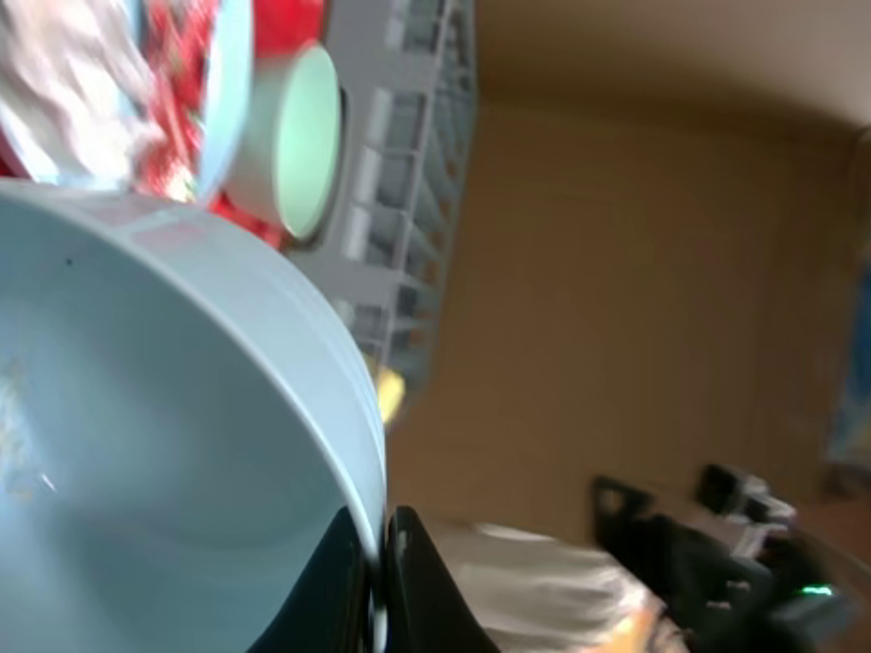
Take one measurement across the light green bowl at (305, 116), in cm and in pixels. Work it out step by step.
Physical size ≈ 11.2 cm
Opposite edges: (269, 220), (315, 46)
Apparent size = √((315 - 269)² + (220 - 46)²) = 180 px
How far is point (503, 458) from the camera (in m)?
1.069
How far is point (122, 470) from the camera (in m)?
0.138
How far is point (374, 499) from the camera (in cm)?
8.1
